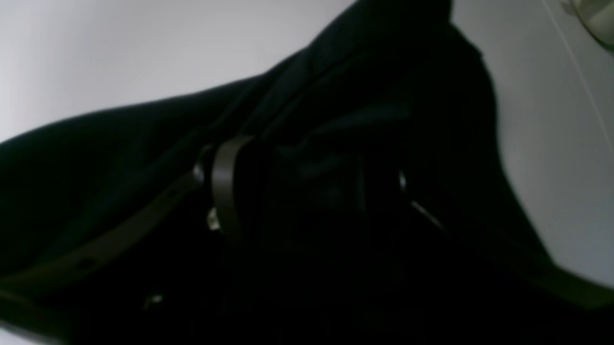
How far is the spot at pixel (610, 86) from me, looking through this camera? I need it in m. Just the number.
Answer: 0.215
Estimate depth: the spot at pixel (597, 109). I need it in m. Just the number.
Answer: 0.206
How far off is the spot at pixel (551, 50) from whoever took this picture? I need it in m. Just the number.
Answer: 0.203
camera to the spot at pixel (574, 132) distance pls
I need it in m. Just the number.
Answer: 0.195
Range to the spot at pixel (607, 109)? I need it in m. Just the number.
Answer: 0.210
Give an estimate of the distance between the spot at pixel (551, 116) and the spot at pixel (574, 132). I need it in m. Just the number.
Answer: 0.025
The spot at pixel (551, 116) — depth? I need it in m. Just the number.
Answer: 0.191
